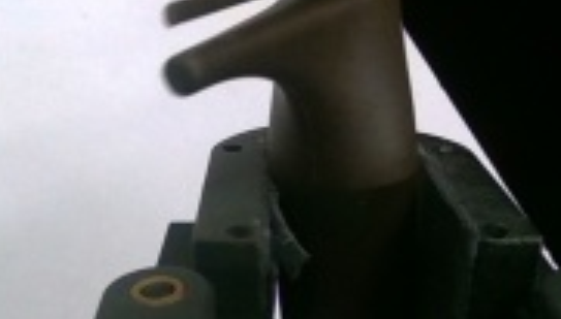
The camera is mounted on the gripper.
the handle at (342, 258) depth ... 0.091 metres.
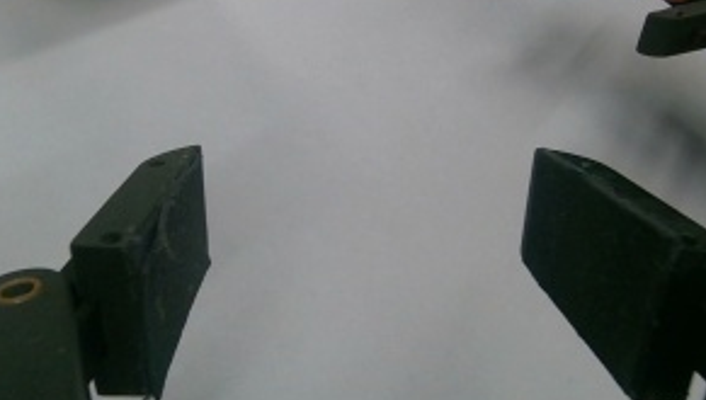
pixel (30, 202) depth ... 0.153 metres.
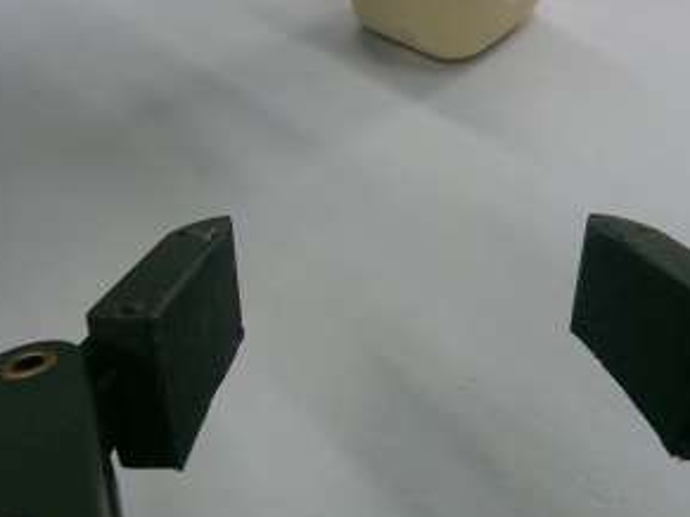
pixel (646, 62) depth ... 0.249 metres.
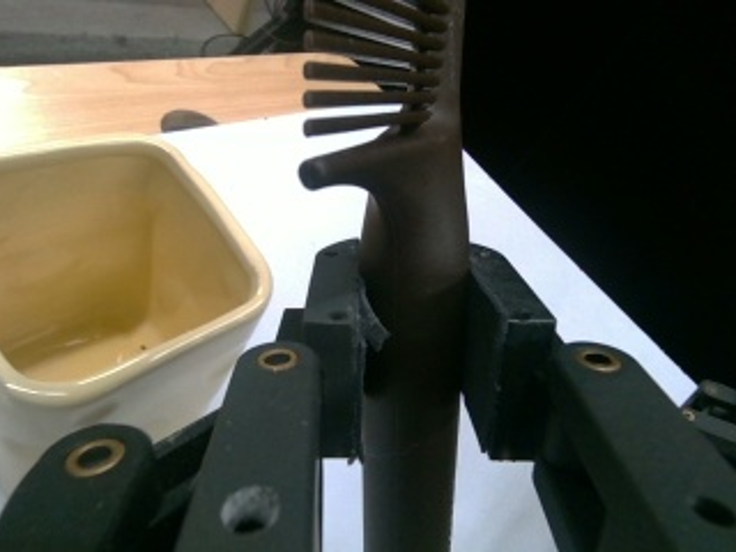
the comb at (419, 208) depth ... 0.086 metres.
